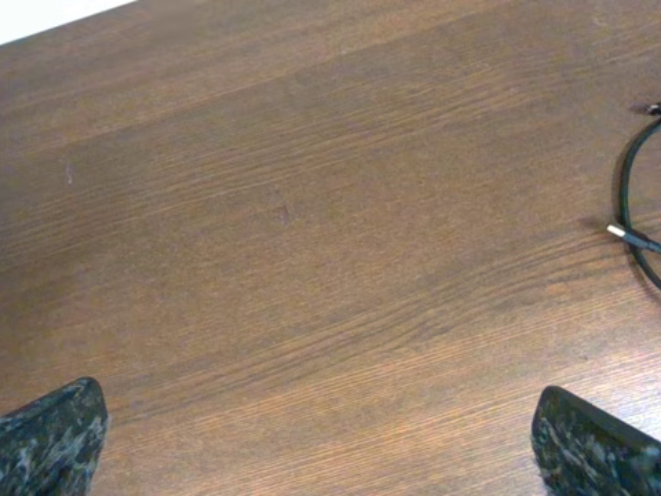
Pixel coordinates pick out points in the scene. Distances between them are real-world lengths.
Measure how far the spot at pixel (624, 197) and the spot at pixel (256, 306) are from each other.
0.320 m
Roughly how far is the spot at pixel (378, 459) from the spot at pixel (614, 367) in the actual scene?
0.193 m
What's the distance from my viewpoint to the spot at pixel (614, 367)?
0.337 m
In three-dimensional space, how far apart are the spot at pixel (62, 276) and the spot at pixel (150, 258)?
0.084 m
How far into the scene is the spot at pixel (328, 283), counting from the camera?
0.376 m
